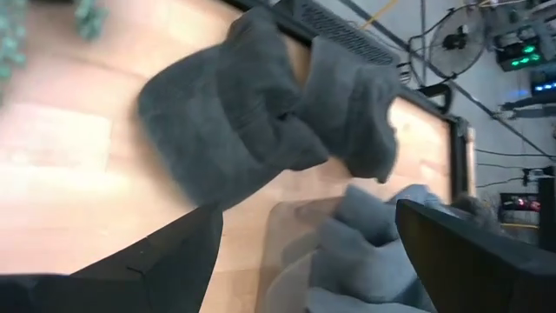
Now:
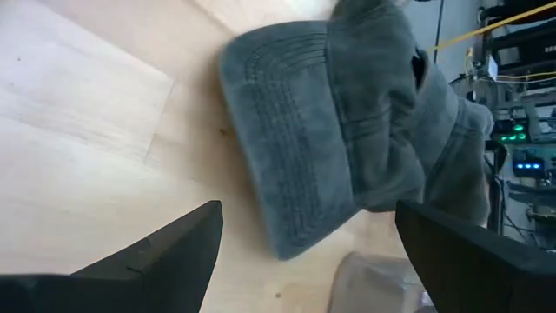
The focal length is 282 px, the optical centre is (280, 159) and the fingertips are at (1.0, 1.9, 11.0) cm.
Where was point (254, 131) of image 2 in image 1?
[162, 141]
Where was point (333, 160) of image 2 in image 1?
[227, 146]
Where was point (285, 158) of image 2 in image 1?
[186, 153]
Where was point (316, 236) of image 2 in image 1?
[237, 196]
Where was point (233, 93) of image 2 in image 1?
[145, 121]
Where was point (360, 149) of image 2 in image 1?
[247, 133]
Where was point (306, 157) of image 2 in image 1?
[203, 149]
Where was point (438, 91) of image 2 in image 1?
[326, 70]
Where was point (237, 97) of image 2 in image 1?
[148, 123]
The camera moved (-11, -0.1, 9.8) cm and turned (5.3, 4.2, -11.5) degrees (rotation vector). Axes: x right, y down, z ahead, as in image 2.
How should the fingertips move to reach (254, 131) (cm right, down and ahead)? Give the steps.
Match in image 1: (162, 141)
Lens distortion: small
Corrected for the turn = (162, 141) rotated by (-5.3, -4.2, 11.5) degrees = (141, 141)
Parallax in x = 141 - 254 = -113 px
Pixels from centre = 141 - 280 = -139 px
Depth = (focal length · move right - pixels from centre · move ahead) / parallax = (282 · (-11) - (-139) · 9.8) / (-113) = (-3102 - (-1362.2)) / (-113) = -1739.8 / (-113) = 15.4 cm
Right of the camera = (x - centre x) · depth / focal length = (254 - 280) · 15.4 / 282 = -1.4 cm
Down from the camera = (y - centre y) · depth / focal length = (131 - 159) · 15.4 / 282 = -1.5 cm
Offset = (right, down, depth) - fingertips = (-1.4, -1.5, 15.4) - (1.0, 1.9, 11.0) = (-2.4, -3.4, 4.4) cm
Would the fingertips close on that exact spot? no
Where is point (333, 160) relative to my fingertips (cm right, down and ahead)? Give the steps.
Match in image 1: (227, 146)
Lens distortion: small
Corrected for the turn = (227, 146) rotated by (-5.3, -4.2, 11.5) degrees = (207, 159)
Parallax in x = 207 - 333 = -126 px
Pixels from centre = 207 - 280 = -73 px
Depth = (focal length · move right - pixels from centre · move ahead) / parallax = (282 · (-11) - (-73) · 9.8) / (-126) = (-3102 - (-715.4)) / (-126) = -2386.6 / (-126) = 18.9 cm
Right of the camera = (x - centre x) · depth / focal length = (333 - 280) · 18.9 / 282 = 3.6 cm
Down from the camera = (y - centre y) · depth / focal length = (160 - 159) · 18.9 / 282 = 0.1 cm
Offset = (right, down, depth) - fingertips = (3.6, 0.1, 18.9) - (1.0, 1.9, 11.0) = (2.6, -1.8, 7.9) cm
Would the fingertips close on that exact spot? no
